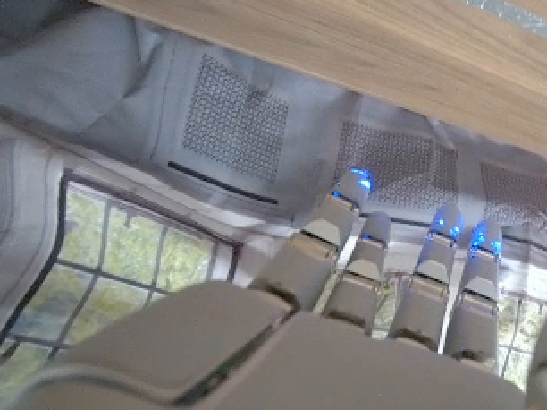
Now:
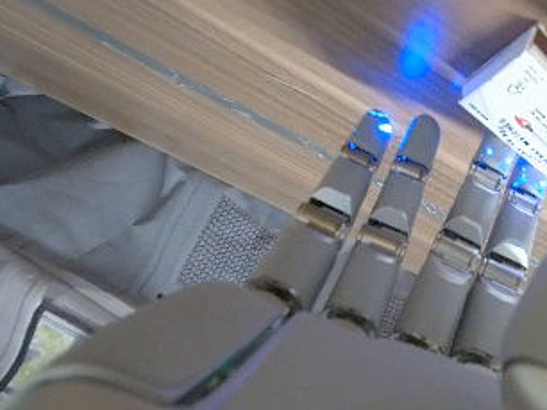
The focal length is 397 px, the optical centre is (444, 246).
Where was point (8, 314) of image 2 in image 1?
[34, 190]
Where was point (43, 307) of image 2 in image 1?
[66, 177]
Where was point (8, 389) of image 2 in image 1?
[59, 261]
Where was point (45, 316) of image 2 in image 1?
[71, 185]
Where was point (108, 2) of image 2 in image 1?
out of view
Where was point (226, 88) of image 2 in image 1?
out of view
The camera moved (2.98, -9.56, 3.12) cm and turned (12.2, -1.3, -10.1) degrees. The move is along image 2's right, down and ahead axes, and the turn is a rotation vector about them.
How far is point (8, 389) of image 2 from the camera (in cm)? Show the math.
In image 1: (59, 261)
Lens distortion: small, but non-square pixels can throw off triangulation
Estimated depth ≈ 38.1 cm
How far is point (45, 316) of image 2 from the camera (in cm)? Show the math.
In image 1: (71, 185)
Lens distortion: small, but non-square pixels can throw off triangulation
Estimated depth ≈ 38.5 cm
